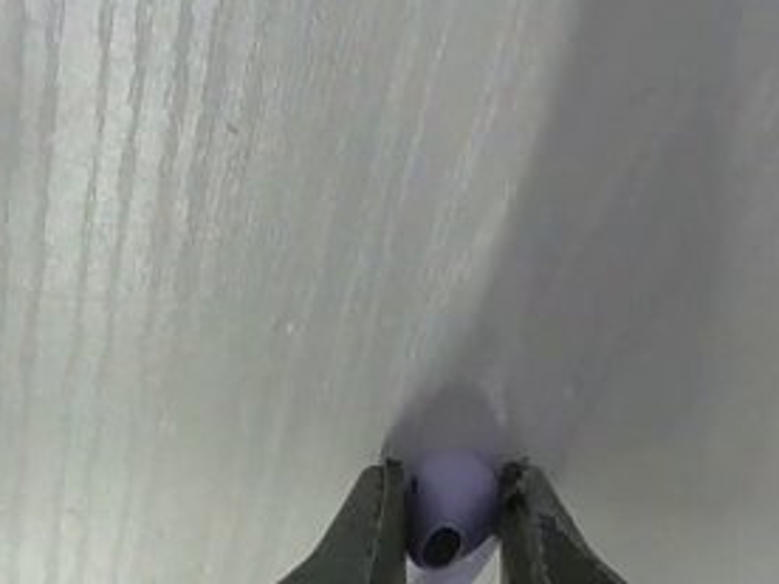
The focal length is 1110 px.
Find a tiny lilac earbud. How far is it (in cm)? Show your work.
Pixel: (455, 497)
Endpoints: (453, 452), (453, 562)
Size in the image = 562 - 452 = 110 px
Physical size ≈ 1.5 cm
Depth = focal length * physical size / size in the image = 1110 * 1.5 / 110 = 15.1 cm
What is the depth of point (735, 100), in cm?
12.2
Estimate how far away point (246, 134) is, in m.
0.127
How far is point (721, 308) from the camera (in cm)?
13.5
